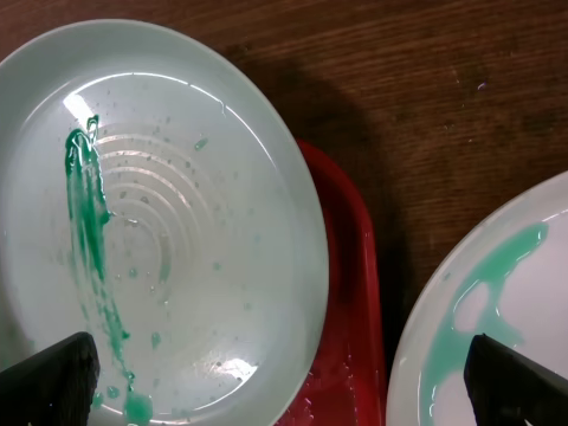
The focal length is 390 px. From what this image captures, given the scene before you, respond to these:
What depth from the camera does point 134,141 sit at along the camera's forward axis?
162 mm

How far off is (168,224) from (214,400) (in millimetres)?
78

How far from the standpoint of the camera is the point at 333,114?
16.1 cm

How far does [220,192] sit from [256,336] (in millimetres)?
60

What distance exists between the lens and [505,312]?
133mm

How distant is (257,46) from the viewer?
0.17m

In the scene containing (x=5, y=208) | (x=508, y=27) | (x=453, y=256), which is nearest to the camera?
(x=453, y=256)

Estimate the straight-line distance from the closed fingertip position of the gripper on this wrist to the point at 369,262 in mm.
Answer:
59

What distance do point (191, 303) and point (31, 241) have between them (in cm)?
8.8

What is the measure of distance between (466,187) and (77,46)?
0.535ft

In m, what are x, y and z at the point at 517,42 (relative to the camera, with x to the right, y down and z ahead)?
(0.088, -0.064, 0.143)

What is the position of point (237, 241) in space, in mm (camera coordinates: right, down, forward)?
(-19, 12, 154)

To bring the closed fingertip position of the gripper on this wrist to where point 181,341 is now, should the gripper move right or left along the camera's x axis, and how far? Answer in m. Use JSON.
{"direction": "left", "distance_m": 0.043}

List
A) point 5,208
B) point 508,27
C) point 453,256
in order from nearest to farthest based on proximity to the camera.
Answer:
point 453,256
point 508,27
point 5,208

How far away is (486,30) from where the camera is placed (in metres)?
0.15

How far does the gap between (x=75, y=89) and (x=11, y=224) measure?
75mm

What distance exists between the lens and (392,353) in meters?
0.15

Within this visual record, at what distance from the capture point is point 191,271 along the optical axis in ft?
0.53

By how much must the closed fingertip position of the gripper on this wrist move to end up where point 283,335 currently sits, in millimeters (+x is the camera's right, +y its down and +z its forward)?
(1, 13, 53)

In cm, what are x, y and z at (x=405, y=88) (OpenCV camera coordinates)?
(4.9, -5.0, 15.4)

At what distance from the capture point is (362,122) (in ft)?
0.52

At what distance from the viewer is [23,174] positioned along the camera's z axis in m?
0.18

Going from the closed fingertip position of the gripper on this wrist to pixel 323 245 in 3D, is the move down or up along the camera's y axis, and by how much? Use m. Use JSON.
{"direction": "up", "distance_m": 0.024}

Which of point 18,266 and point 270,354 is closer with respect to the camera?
point 270,354

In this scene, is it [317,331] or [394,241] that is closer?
[317,331]

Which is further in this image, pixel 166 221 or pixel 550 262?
pixel 166 221

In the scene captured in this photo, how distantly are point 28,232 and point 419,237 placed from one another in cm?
17.8
